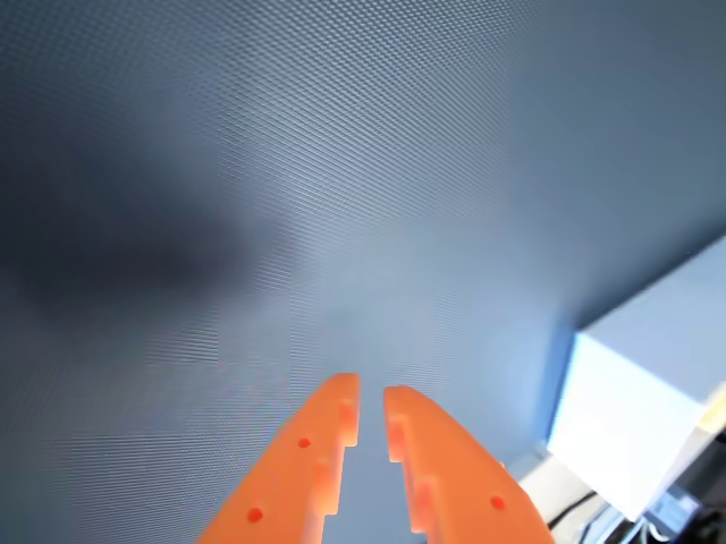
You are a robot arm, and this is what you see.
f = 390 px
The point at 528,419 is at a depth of 0.341 m.
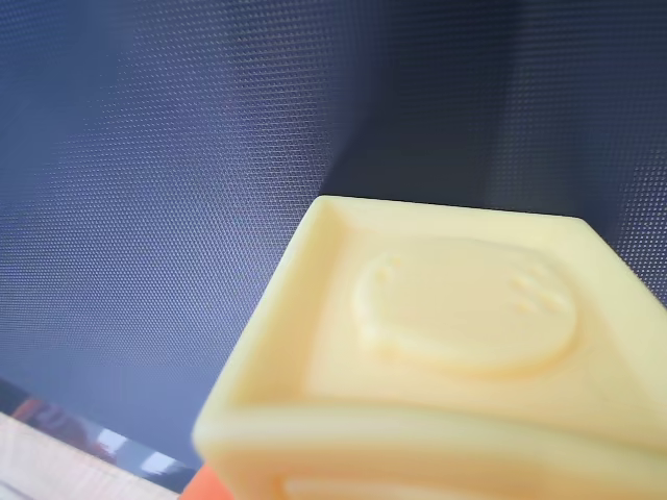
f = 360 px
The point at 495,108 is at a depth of 0.145 m.
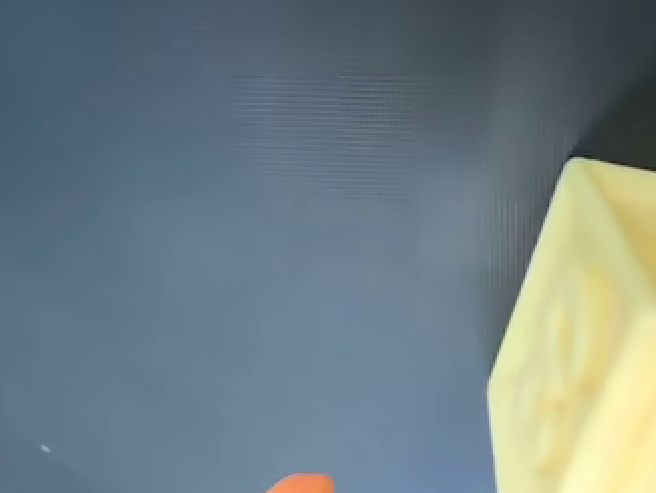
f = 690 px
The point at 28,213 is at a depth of 0.164 m.
